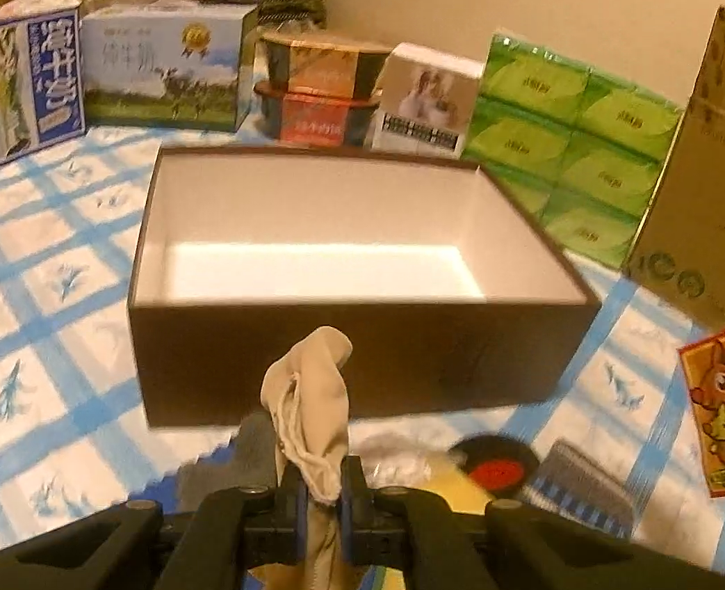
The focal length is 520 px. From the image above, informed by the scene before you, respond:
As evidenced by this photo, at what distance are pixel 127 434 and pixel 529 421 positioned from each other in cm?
32.8

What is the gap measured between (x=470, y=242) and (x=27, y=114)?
2.214ft

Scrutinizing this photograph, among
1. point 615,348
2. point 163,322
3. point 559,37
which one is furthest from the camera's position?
point 559,37

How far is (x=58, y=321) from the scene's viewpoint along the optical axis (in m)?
0.415

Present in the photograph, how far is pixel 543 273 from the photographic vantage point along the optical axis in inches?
17.76

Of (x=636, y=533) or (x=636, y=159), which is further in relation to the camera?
(x=636, y=159)

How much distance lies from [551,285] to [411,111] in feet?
1.239

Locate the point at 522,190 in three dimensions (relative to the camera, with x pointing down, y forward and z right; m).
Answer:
(-0.143, 0.672, 0.217)

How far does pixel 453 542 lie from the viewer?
7.8cm

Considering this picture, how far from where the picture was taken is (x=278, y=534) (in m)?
0.091

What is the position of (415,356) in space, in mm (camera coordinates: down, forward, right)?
(43, 360, 37)

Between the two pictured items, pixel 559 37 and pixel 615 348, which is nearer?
pixel 615 348

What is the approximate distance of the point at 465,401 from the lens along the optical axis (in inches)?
16.26

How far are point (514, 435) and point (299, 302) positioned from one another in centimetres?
22.3

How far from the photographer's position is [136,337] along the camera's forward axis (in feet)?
0.965

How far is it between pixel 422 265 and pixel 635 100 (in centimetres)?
35.6

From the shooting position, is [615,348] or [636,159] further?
[636,159]

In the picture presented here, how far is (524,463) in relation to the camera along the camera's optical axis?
0.375 metres

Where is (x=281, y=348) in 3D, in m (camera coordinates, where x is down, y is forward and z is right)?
(0.034, 0.326, -0.052)

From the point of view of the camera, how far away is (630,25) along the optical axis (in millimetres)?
943

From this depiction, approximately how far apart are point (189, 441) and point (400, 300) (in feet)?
0.598

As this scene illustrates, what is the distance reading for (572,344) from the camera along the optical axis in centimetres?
39.8

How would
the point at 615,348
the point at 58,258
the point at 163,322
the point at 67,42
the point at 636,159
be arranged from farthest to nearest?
1. the point at 67,42
2. the point at 636,159
3. the point at 615,348
4. the point at 58,258
5. the point at 163,322
